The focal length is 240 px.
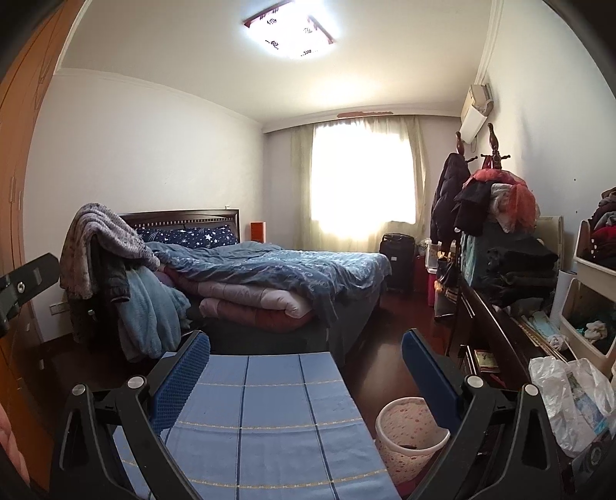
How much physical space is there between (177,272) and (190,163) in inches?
74.99

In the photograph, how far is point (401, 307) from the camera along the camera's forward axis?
2.416 metres

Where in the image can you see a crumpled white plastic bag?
[569, 400]

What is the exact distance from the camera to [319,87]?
231.5 cm

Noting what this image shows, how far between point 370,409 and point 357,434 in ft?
2.573

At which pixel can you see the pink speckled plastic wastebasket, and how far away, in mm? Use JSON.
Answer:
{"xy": [408, 435], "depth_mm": 583}

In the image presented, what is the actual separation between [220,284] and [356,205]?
2606 millimetres

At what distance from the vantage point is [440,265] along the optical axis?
177.8 cm

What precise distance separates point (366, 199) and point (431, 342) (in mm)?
2135

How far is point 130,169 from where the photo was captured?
68.84 inches

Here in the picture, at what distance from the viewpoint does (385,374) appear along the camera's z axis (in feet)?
4.325

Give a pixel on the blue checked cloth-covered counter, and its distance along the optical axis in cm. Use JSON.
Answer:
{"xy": [269, 415], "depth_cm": 46.1}

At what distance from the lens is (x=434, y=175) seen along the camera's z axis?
2.676 meters

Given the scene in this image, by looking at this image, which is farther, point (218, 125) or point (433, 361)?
point (218, 125)

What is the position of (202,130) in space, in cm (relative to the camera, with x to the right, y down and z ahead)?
(-132.4, -174.6, 251.5)

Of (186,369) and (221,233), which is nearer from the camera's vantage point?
(186,369)

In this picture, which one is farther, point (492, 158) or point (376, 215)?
point (376, 215)

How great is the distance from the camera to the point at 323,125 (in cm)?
318.2

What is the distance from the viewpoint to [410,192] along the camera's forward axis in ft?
9.297

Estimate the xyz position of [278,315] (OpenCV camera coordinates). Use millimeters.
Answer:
(-93, 189, 857)
